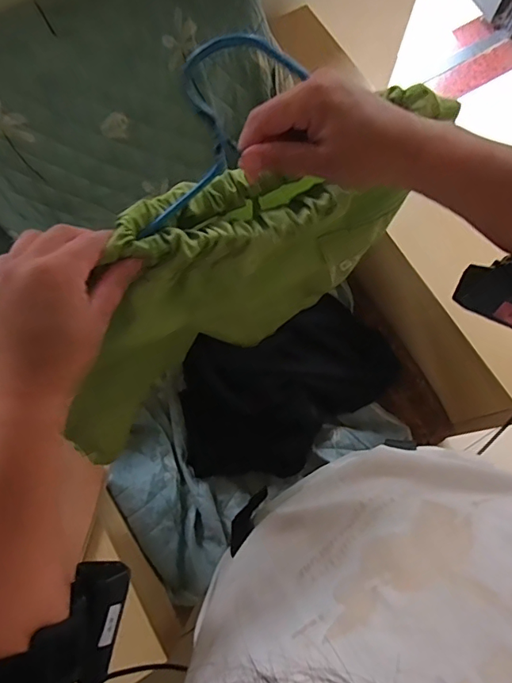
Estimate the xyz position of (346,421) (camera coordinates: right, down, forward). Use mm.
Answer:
(165, 146, 855)

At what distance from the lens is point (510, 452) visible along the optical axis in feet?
2.268

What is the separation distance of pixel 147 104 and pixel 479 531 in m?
0.739

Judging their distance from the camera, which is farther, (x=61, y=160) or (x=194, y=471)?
(x=194, y=471)

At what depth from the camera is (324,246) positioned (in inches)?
20.72

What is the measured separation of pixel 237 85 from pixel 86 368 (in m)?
0.650

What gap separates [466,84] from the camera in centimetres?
145.0

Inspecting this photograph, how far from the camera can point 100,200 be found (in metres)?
0.785

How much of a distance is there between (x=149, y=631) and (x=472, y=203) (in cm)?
60.6

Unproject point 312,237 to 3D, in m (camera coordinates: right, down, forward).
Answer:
(0.060, -0.110, 0.499)

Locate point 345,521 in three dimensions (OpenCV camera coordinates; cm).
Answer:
(6.1, 12.1, 31.7)

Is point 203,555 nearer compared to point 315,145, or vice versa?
point 315,145

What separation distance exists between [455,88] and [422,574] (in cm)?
160.3

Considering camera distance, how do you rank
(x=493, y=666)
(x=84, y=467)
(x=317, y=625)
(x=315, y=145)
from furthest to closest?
1. (x=84, y=467)
2. (x=315, y=145)
3. (x=317, y=625)
4. (x=493, y=666)

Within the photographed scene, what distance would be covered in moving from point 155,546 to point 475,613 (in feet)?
2.082

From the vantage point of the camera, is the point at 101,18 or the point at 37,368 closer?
the point at 37,368

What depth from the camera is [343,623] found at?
22.7cm

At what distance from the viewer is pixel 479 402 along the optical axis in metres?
0.768

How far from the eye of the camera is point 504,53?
1.466 metres

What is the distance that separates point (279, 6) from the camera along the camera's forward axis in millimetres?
870

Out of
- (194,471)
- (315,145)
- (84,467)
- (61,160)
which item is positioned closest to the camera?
(315,145)

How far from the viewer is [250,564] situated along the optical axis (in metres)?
0.367

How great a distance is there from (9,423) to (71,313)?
0.067m
